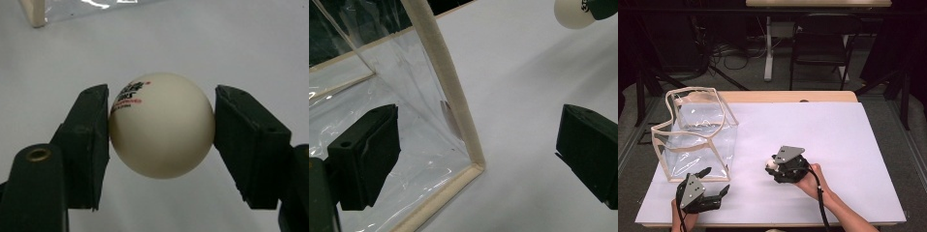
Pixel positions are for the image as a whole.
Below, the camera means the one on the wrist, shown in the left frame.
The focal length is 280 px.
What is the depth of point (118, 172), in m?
0.174
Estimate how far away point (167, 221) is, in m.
0.163
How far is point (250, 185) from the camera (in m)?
0.071
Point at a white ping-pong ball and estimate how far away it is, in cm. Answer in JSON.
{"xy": [162, 125], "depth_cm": 7.5}
